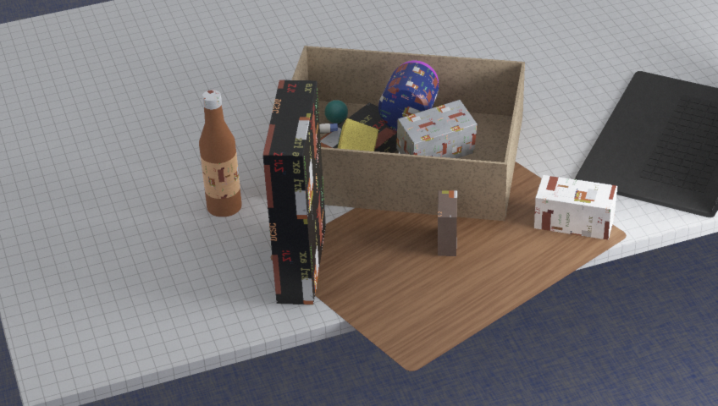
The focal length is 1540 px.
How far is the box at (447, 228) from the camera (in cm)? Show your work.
Real size ≈ 10.5 cm
Edges: (447, 191), (447, 255)
Apparent size = 255 − 191 = 64 px
Distance from the camera = focal length × real size / apparent size = 1540 × 10.5 / 64 = 252.7 cm
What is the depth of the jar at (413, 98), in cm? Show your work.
Real size ≈ 8.4 cm
Edges: (387, 85), (431, 107)
Apparent size = √((431 − 387)² + (107 − 85)²) = 49 px
Distance from the camera = focal length × real size / apparent size = 1540 × 8.4 / 49 = 264.0 cm
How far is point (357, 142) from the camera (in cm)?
262.6
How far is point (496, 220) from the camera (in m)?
2.575
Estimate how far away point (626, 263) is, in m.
3.495
